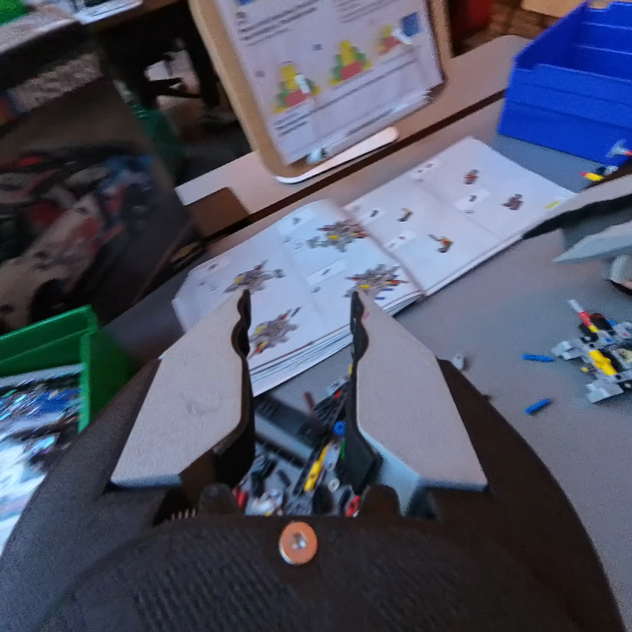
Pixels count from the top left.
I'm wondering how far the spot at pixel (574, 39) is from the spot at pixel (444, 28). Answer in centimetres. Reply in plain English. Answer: Somewhere around 24.1 centimeters.
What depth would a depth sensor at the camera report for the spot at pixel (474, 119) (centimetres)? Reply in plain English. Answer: Close to 56.1 centimeters.
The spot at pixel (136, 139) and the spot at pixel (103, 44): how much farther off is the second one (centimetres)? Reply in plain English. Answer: It's 84.2 centimeters deeper.
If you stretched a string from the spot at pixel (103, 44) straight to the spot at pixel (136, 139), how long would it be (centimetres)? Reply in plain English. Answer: Looks like 132.4 centimeters.
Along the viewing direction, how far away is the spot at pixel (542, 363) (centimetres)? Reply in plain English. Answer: Roughly 32.8 centimeters from the viewpoint.
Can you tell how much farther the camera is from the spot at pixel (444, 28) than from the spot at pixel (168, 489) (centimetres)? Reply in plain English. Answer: Roughly 41.7 centimeters.
